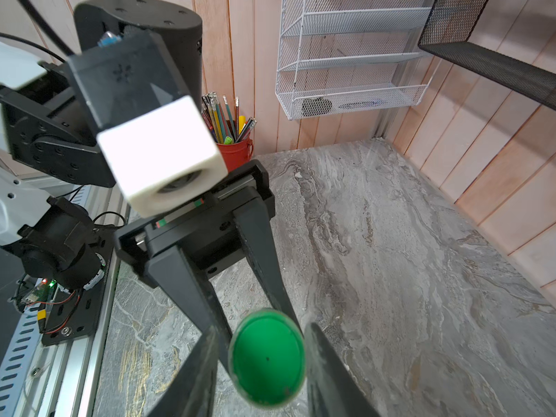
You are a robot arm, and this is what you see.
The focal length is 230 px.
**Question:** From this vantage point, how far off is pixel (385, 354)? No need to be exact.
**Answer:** 35cm

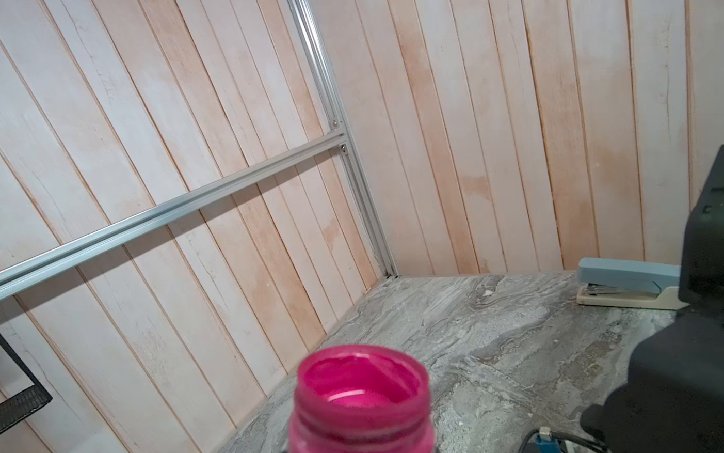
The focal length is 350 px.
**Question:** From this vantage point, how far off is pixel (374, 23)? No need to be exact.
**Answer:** 76cm

